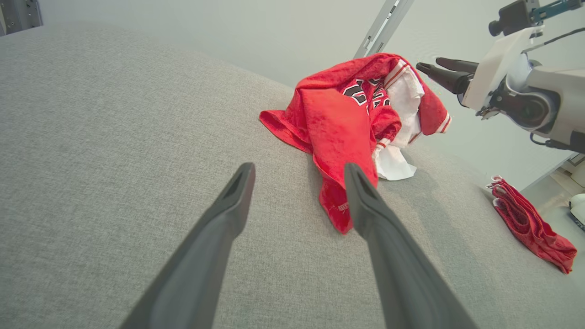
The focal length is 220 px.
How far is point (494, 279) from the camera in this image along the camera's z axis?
0.955 ft

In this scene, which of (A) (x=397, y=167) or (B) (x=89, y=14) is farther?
(B) (x=89, y=14)

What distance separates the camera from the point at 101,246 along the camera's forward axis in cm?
15.3

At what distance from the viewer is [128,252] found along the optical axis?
157 millimetres

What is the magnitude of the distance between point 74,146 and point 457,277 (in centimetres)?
43.4

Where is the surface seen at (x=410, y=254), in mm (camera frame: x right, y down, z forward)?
(34, 28, 62)

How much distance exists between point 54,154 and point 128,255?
0.111 m

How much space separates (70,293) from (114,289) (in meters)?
0.025

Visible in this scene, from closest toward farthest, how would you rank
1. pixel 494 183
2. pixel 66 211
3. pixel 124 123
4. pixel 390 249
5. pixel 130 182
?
pixel 390 249 < pixel 66 211 < pixel 130 182 < pixel 124 123 < pixel 494 183

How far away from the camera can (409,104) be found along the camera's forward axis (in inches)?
13.71

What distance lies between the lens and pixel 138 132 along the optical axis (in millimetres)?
224

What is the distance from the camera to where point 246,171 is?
0.317ft

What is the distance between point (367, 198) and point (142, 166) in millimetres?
202

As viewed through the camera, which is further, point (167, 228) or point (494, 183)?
point (494, 183)

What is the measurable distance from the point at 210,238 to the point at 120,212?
0.496 feet

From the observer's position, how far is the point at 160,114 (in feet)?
0.830

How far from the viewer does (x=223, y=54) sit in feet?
2.380

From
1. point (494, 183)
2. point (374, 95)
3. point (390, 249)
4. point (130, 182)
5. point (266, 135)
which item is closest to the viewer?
point (390, 249)

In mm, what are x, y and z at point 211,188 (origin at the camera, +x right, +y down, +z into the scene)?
(-76, 30, 214)

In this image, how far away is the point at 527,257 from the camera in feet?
1.202

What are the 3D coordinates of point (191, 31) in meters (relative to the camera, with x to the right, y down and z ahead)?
(-0.307, -0.390, 0.680)

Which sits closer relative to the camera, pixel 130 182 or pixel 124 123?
pixel 130 182

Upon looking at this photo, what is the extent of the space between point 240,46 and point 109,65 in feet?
1.624
